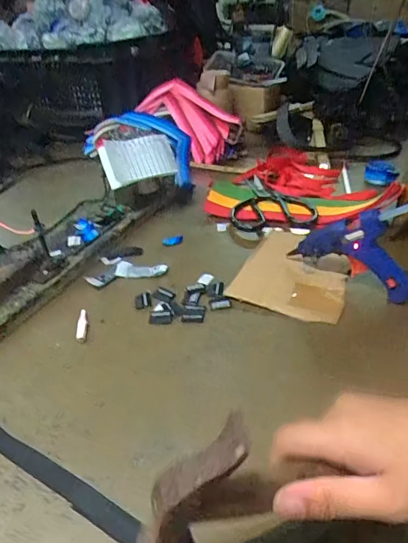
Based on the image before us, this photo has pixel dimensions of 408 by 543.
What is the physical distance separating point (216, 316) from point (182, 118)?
57.5 cm

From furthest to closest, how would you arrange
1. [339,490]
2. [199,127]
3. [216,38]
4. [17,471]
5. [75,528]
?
1. [216,38]
2. [199,127]
3. [17,471]
4. [75,528]
5. [339,490]

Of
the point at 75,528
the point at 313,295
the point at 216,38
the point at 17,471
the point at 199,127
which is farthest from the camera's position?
the point at 216,38

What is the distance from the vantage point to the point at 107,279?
53.7 cm

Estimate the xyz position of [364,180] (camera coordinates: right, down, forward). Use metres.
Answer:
(0.287, -0.163, 0.775)

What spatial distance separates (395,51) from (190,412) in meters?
0.896

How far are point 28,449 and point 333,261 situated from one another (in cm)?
38.8

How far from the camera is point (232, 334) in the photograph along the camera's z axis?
0.452 m

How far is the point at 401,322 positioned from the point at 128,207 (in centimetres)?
41.4

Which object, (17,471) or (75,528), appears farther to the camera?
(17,471)

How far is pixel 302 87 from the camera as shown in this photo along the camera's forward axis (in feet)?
3.169

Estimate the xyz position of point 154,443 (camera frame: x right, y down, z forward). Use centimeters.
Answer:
(-4.1, 14.0, 35.3)

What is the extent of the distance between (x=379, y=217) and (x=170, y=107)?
1.979 feet

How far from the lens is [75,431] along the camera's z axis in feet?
1.191

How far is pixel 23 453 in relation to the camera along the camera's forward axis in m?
0.347

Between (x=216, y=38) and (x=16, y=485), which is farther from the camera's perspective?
(x=216, y=38)

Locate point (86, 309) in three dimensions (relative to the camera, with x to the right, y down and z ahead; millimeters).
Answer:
(-132, 43, 490)

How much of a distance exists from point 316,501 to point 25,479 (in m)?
0.224

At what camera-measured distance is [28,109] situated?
0.968m

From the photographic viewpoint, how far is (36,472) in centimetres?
33.4

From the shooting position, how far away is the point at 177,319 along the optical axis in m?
0.478

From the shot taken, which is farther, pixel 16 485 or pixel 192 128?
pixel 192 128

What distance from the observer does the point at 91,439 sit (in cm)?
35.6
